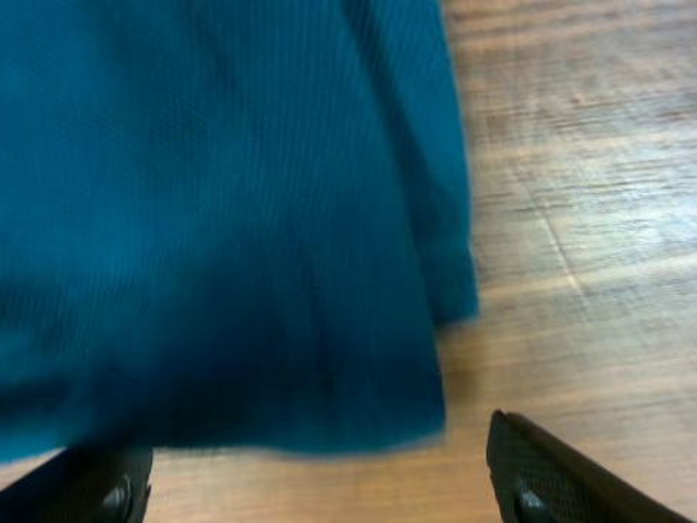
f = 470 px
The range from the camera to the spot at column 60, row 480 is 6.2 centimeters.
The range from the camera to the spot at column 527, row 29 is 6.2 centimeters.
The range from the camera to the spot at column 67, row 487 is 6.2 centimeters.
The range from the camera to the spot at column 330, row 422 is 10.0 centimeters.
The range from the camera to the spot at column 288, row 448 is 10.6 centimeters.
